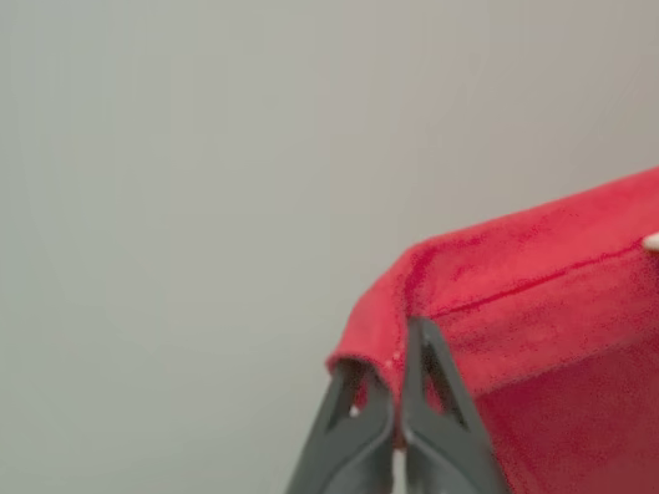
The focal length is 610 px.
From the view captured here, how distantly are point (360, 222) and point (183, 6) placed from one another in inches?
5.11

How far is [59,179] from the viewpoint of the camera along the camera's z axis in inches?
11.59

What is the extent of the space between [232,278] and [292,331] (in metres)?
0.047

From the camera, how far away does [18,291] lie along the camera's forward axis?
317 millimetres

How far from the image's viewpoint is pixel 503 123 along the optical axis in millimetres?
308

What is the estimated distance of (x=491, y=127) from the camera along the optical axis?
30.8 centimetres

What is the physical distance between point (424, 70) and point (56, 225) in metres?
0.187

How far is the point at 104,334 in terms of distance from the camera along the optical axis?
33.3cm

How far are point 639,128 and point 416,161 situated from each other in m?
0.127

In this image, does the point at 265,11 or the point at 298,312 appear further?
the point at 298,312

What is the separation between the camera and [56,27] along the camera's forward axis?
266 mm

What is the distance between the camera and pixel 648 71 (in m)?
0.304

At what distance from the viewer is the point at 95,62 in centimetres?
27.4

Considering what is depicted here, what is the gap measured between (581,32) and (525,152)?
0.065m

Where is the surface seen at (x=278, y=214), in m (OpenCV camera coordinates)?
(-0.025, -0.016, 0.315)

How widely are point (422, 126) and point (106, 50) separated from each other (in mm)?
145

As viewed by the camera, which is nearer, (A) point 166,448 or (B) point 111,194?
(B) point 111,194

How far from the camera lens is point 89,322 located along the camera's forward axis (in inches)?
12.93

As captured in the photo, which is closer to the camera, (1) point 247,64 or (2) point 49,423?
(1) point 247,64

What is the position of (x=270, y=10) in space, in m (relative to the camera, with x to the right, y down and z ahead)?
(-0.025, -0.102, 0.272)

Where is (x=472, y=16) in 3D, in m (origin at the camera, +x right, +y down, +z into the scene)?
(0.067, -0.108, 0.282)
